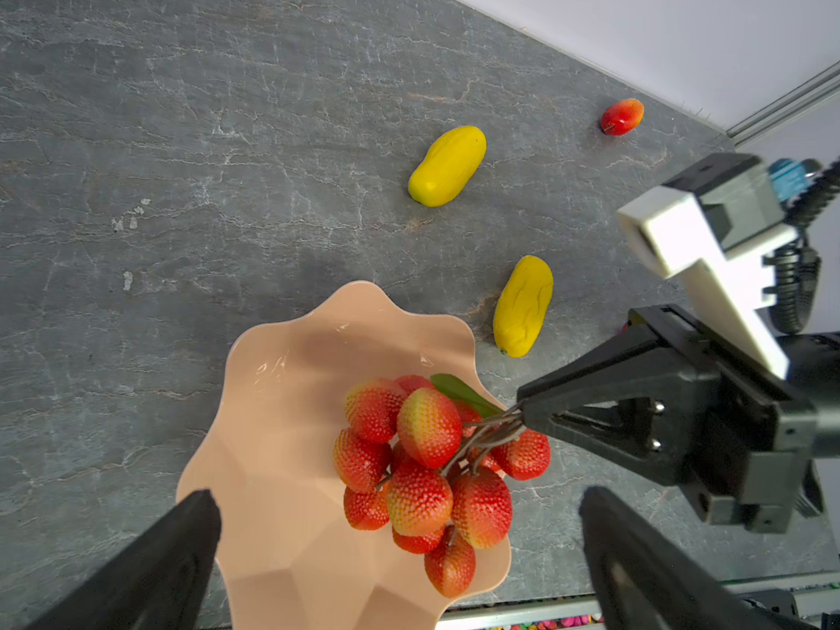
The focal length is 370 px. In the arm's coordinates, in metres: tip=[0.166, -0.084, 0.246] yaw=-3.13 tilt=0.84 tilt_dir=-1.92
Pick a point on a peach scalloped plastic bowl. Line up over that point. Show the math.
Peach scalloped plastic bowl: pixel (317, 576)
Where the gripper would land: (283, 457)
Offset right in the image ≈ 0.028 m
Offset up in the image ≈ -0.076 m
Image right, in the arm's axes = (cos(yaw), sin(yaw)) = (cos(-3.13), sin(-3.13)) = (-1.000, -0.012)
Image up, in the arm's axes = (-sin(yaw), cos(yaw)) = (0.012, -1.000)
Move = offset right × image right + offset up × image up = 0.028 × (-1.000, -0.012) + (-0.076) × (0.012, -1.000) = (-0.029, 0.076) m
Goal = tip + move = (0.166, -0.084) + (-0.029, 0.076) = (0.137, -0.008) m
Length of the move = √((-0.029)² + 0.076²) = 0.081 m
Lined up before moving (within 0.02 m)? 0.081 ≥ 0.02, so no
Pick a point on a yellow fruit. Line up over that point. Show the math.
Yellow fruit: pixel (455, 156)
Where the gripper would land: (283, 457)
Offset right in the image ≈ 0.151 m
Offset up in the image ≈ 0.276 m
Image right, in the arm's axes = (cos(yaw), sin(yaw)) = (cos(-3.13), sin(-3.13)) = (-1.000, -0.012)
Image up, in the arm's axes = (-sin(yaw), cos(yaw)) = (0.012, -1.000)
Move = offset right × image right + offset up × image up = 0.151 × (-1.000, -0.012) + 0.276 × (0.012, -1.000) = (-0.148, -0.278) m
Goal = tip + move = (0.166, -0.084) + (-0.148, -0.278) = (0.018, -0.362) m
Length of the move = √((-0.148)² + (-0.278)²) = 0.315 m
Lined up before moving (within 0.02 m)? 0.315 ≥ 0.02, so no
